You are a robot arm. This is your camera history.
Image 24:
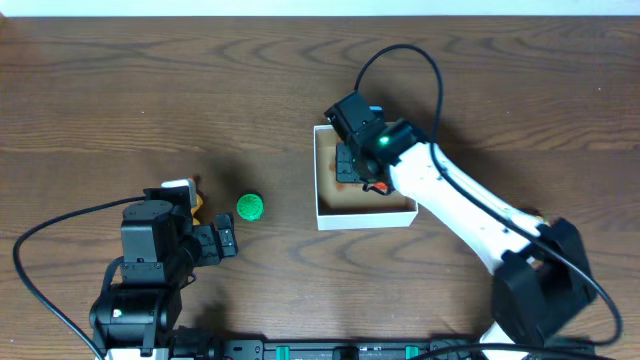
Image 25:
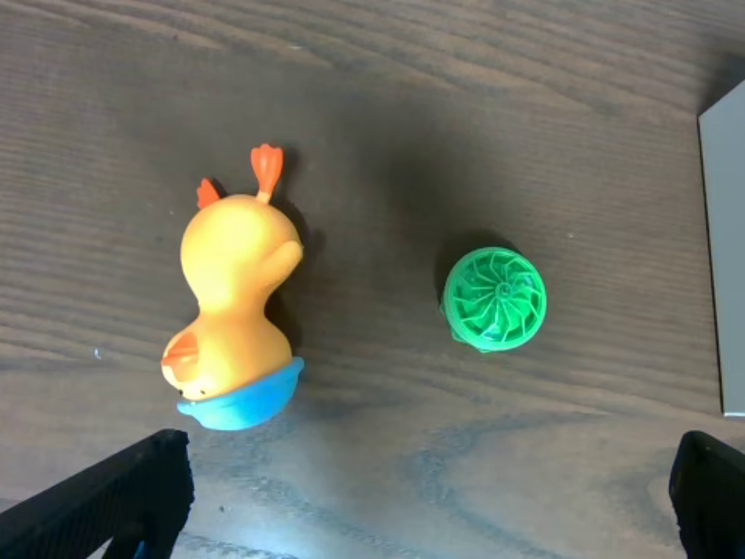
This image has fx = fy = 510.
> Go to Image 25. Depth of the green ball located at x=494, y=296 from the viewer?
about 243 millimeters
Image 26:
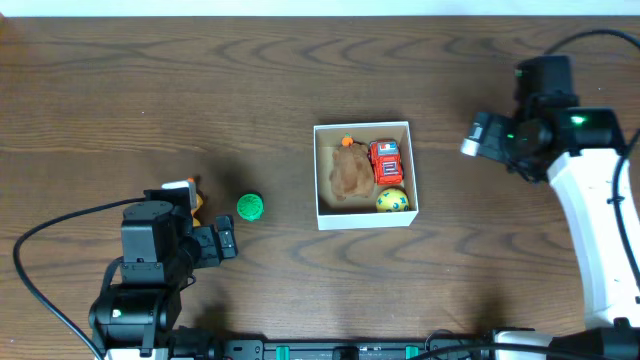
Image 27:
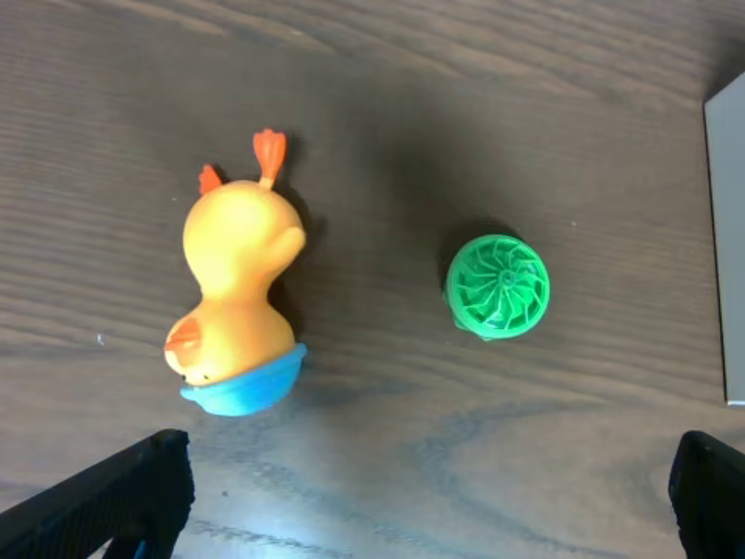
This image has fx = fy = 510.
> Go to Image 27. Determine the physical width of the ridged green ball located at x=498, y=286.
about 53 millimeters
